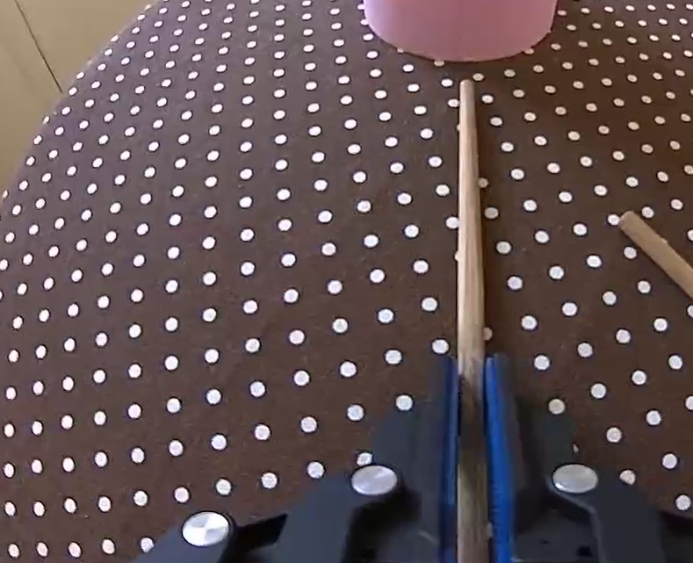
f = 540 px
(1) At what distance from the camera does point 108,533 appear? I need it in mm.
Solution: Around 119 mm.
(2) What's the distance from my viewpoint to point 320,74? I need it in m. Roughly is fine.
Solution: Maybe 0.19 m.
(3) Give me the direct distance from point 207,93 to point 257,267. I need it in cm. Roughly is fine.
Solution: Close to 8 cm.
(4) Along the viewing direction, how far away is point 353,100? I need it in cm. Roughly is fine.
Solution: Approximately 18 cm.
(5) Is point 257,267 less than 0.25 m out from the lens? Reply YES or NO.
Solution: YES
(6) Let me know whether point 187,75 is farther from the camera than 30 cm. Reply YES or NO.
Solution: NO
